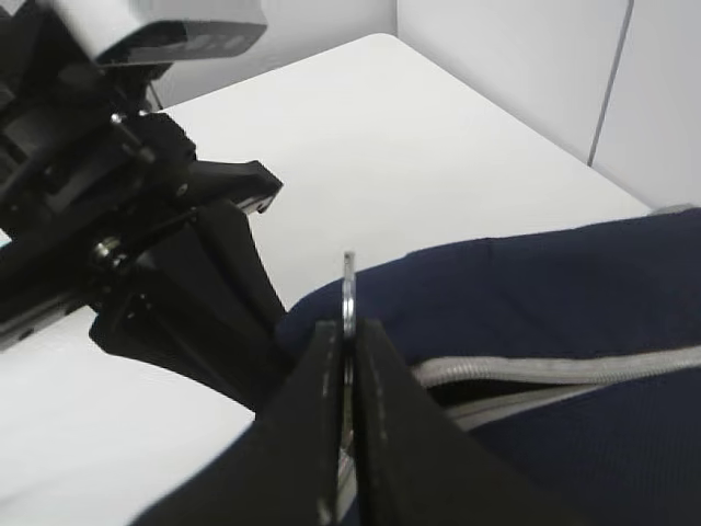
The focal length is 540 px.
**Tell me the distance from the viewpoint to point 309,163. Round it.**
25 inches or so.

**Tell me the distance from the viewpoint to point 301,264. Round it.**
21 inches or so.

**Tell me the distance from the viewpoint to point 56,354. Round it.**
19 inches or so.

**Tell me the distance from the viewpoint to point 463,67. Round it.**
29 inches or so.

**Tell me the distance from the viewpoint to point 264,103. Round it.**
30 inches or so.

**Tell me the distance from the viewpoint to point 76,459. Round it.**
16 inches or so.

